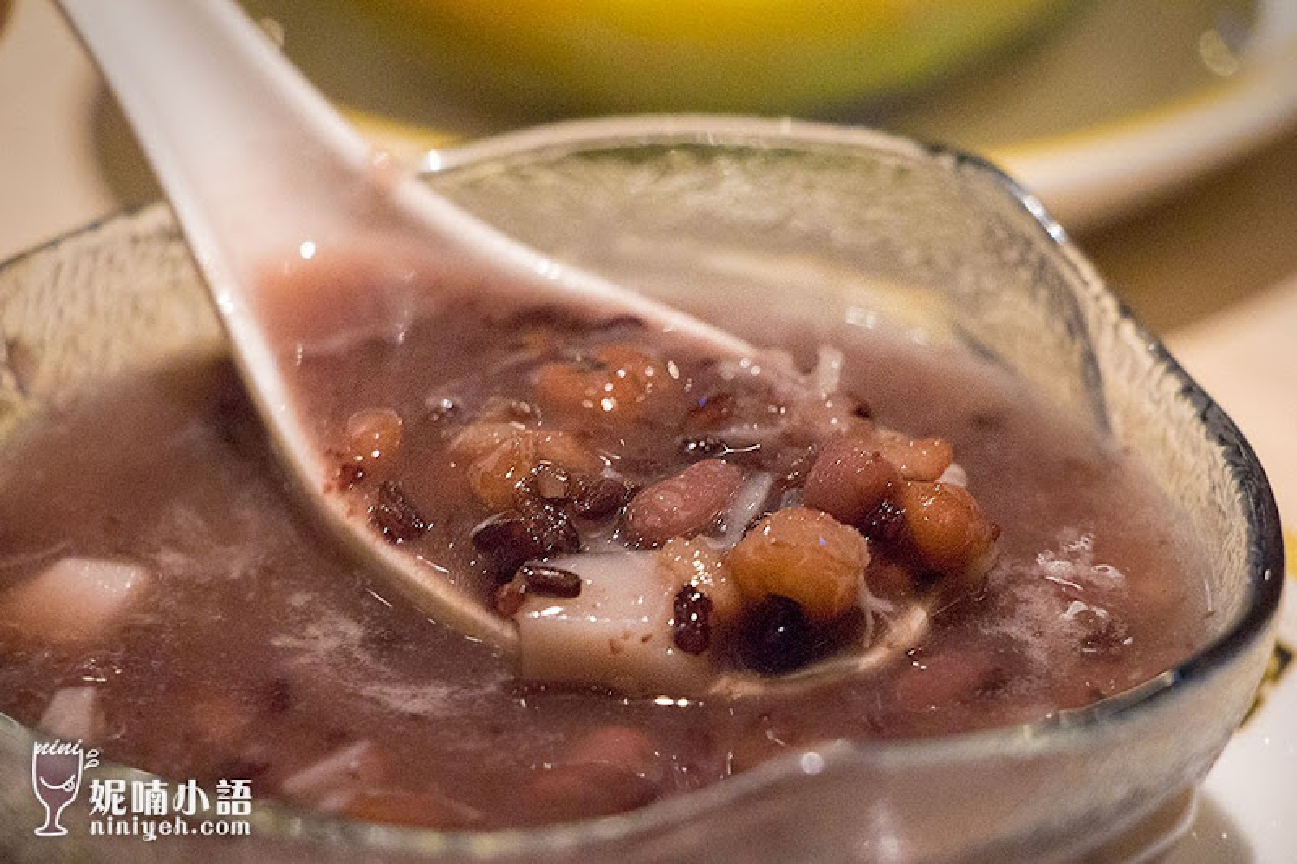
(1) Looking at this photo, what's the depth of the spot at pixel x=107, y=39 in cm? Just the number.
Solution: 23.5
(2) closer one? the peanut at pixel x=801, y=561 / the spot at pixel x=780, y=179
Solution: peanut at pixel x=801, y=561
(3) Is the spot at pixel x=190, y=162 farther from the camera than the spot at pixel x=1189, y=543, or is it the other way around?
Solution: spot at pixel x=190, y=162
